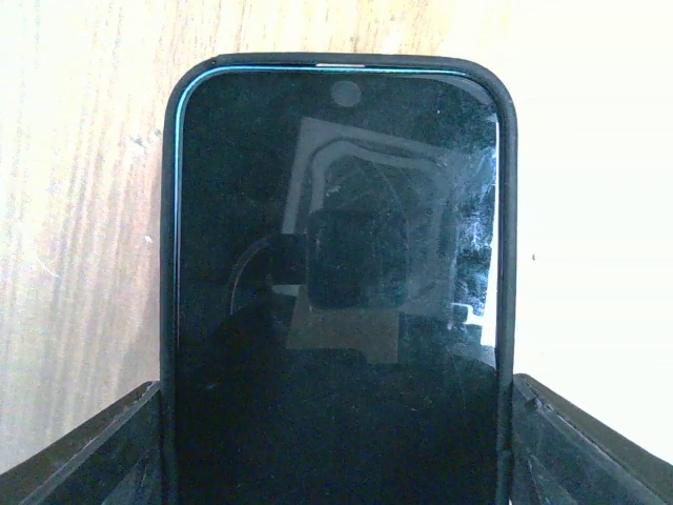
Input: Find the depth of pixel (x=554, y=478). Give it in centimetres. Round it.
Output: 7
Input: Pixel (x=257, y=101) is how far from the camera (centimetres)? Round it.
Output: 9
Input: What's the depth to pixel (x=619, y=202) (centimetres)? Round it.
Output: 11
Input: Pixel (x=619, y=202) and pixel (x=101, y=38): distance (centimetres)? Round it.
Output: 16
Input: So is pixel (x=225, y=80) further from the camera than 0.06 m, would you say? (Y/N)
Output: Y
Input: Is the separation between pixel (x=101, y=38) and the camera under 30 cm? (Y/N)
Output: Y
